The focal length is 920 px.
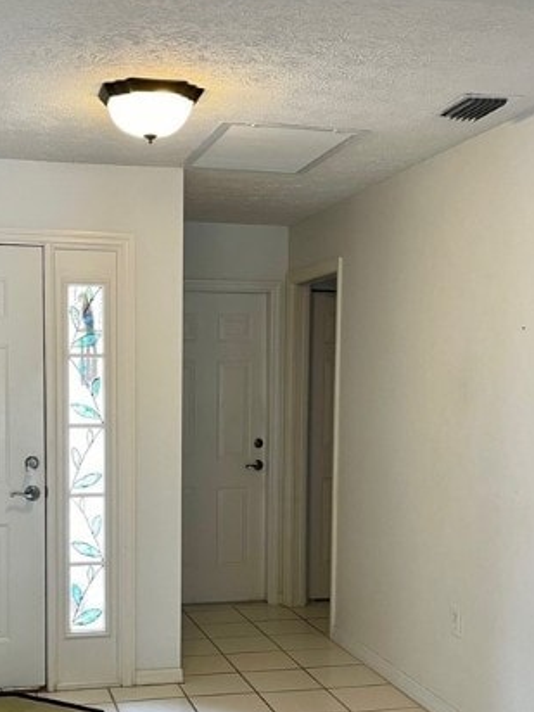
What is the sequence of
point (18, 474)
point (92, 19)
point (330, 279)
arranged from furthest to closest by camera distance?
1. point (330, 279)
2. point (18, 474)
3. point (92, 19)

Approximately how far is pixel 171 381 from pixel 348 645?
173cm

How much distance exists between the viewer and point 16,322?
158 inches

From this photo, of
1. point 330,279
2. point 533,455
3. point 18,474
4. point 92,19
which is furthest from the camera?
point 330,279

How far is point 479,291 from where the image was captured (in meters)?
3.71

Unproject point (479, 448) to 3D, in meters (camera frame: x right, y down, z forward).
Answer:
(0.81, 0.36, 3.63)

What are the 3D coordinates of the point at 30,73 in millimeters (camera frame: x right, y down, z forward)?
(-724, -851, 2892)

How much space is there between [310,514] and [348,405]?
118 cm

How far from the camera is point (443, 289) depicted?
3.98m

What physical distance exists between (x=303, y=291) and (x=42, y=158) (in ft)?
6.88

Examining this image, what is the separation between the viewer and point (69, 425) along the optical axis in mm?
4073

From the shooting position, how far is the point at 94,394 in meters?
4.12

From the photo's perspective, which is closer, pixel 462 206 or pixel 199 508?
pixel 462 206

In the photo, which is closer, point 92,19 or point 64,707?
point 92,19

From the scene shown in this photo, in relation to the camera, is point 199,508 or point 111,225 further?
point 199,508

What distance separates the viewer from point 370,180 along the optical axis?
15.0ft

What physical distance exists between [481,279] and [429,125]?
602mm

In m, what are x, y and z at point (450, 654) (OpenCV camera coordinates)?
(0.76, 1.23, 3.76)

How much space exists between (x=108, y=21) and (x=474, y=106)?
4.63 ft

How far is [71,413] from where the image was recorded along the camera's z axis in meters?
4.08

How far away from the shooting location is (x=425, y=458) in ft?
13.3

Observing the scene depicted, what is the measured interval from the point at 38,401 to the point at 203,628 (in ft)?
6.01

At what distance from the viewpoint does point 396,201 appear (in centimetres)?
443
